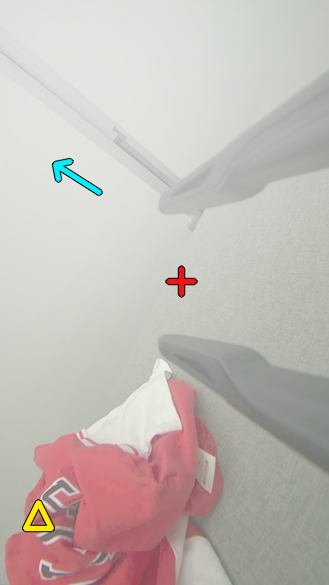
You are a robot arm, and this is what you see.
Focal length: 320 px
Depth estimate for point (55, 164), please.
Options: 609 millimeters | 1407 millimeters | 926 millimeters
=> 609 millimeters
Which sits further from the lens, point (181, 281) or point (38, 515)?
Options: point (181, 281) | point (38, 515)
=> point (181, 281)
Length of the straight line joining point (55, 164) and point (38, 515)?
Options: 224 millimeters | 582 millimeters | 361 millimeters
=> 582 millimeters
